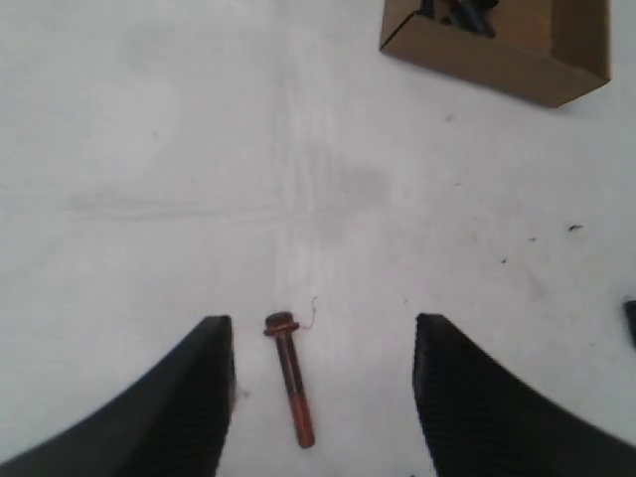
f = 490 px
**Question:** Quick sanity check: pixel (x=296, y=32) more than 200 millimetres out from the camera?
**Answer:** Yes.

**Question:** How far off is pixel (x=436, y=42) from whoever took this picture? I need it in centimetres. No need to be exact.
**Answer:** About 32 centimetres.

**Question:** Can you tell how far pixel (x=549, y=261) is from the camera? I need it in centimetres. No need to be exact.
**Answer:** About 37 centimetres.

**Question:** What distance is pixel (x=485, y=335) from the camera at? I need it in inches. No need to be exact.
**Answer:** About 13 inches.

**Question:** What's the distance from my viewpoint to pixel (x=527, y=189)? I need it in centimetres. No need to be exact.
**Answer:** About 37 centimetres.

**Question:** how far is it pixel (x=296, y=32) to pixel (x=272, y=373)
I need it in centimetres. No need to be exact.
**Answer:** About 22 centimetres.

